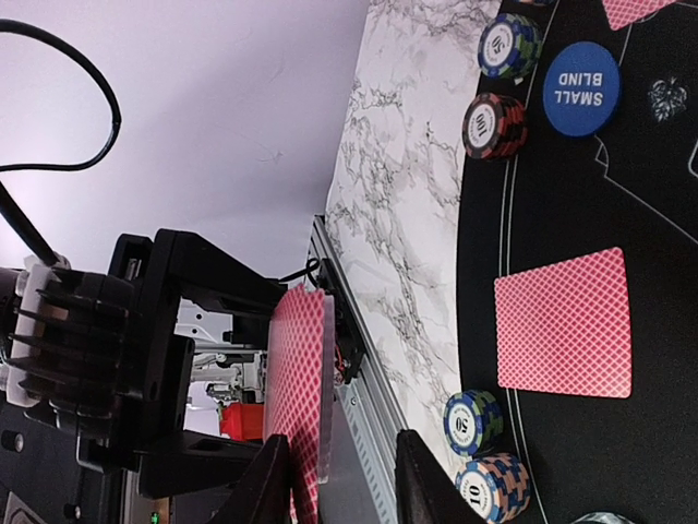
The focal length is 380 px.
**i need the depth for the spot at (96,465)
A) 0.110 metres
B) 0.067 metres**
A) 0.110 metres

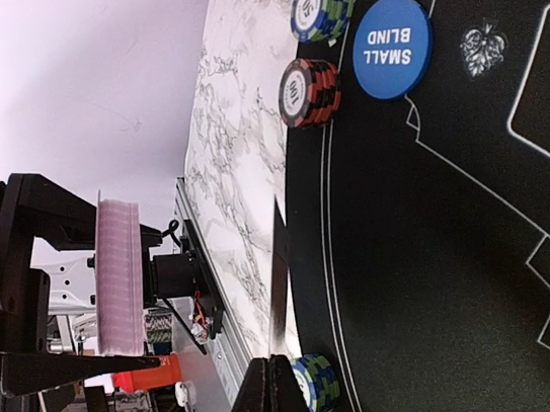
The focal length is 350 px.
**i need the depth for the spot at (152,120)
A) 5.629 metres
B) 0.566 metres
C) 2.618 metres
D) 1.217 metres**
B) 0.566 metres

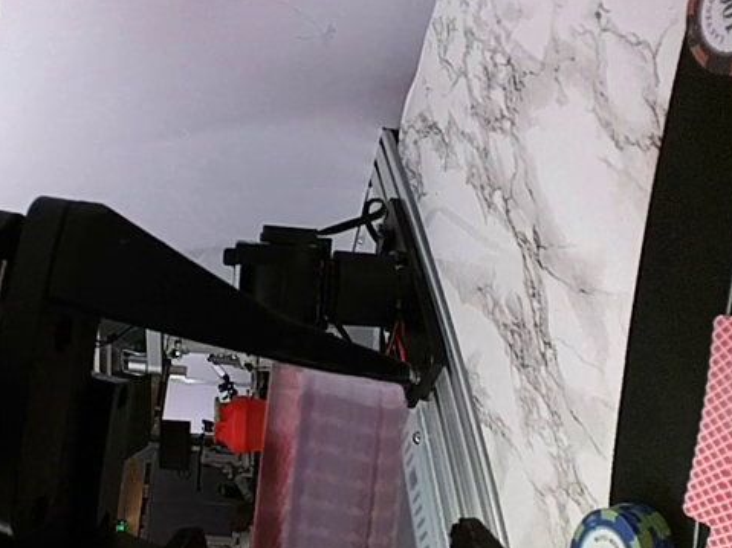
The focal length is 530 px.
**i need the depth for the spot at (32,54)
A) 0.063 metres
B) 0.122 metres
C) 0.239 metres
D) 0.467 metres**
D) 0.467 metres

